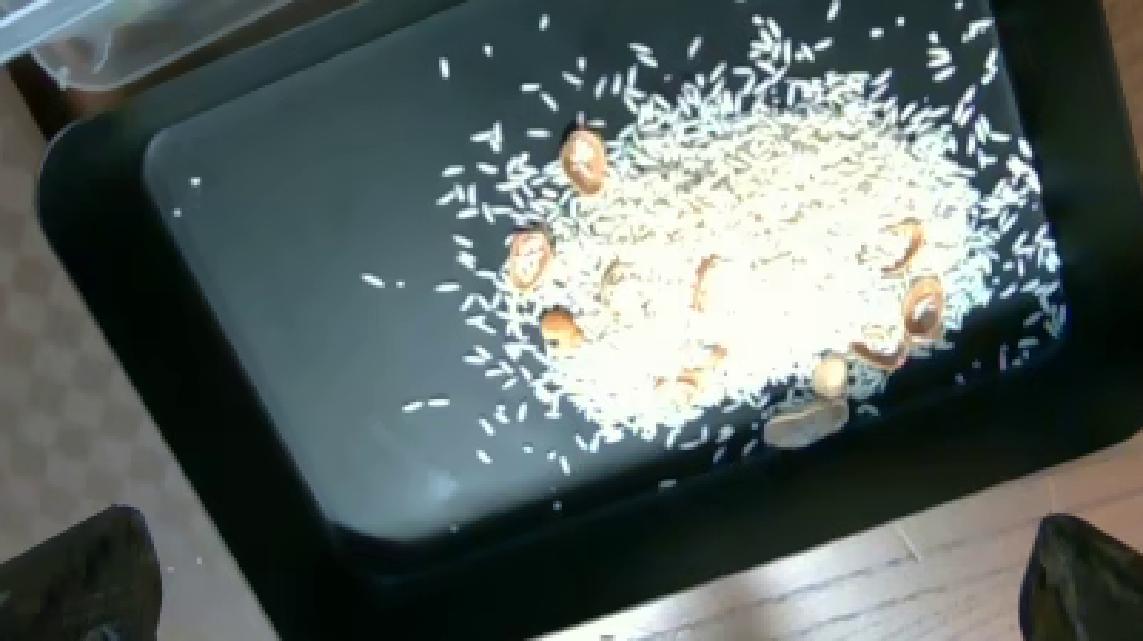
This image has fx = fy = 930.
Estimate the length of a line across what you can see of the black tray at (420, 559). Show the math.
Actual size: about 27.3 cm
Edges: (171, 444), (1114, 70)
Size in the image = sqrt((1114 - 171)^2 + (444 - 70)^2) = 1014 px
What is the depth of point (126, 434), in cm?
30.0
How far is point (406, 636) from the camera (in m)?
0.298
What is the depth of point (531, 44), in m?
0.264
